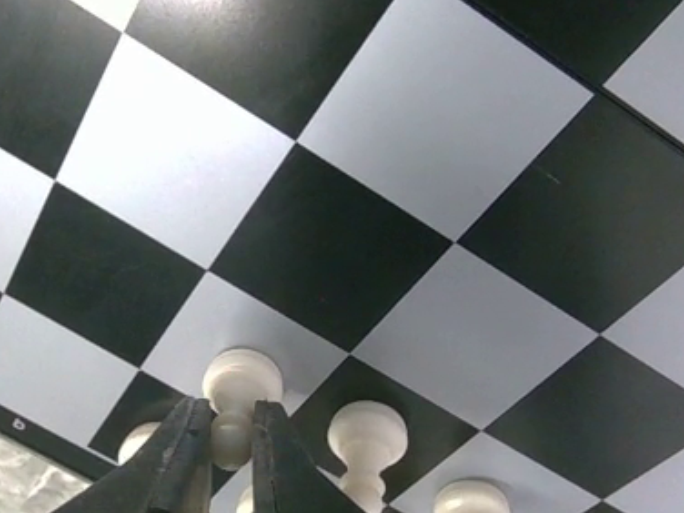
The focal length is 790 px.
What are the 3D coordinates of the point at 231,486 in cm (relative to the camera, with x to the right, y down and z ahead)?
(-2.5, 5.3, 17.7)

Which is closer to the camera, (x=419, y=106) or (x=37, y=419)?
(x=419, y=106)

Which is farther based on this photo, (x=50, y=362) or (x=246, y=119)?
(x=50, y=362)

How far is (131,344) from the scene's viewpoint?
0.516 feet

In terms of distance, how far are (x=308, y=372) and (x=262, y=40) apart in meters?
0.066

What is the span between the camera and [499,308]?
0.142 metres

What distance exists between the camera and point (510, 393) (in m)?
0.153

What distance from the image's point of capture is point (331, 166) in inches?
5.12

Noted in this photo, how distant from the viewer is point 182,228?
0.460ft

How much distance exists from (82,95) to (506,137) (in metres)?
0.068

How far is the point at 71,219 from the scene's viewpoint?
0.464ft

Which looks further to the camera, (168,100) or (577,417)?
(577,417)

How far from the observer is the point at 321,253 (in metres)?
0.140

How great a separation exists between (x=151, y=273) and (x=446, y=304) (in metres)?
0.055

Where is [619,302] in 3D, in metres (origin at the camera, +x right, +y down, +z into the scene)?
(0.046, 0.008, 0.139)

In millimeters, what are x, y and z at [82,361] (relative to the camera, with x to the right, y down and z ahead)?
(-55, 22, 161)

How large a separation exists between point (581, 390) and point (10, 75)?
11.5cm

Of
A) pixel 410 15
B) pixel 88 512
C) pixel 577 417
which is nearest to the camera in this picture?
pixel 88 512

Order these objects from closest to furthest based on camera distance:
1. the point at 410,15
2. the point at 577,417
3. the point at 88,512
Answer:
the point at 88,512 < the point at 410,15 < the point at 577,417

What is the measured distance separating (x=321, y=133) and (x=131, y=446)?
0.084 meters

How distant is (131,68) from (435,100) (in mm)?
47

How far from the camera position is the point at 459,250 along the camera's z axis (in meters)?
0.136

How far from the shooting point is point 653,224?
5.12 inches
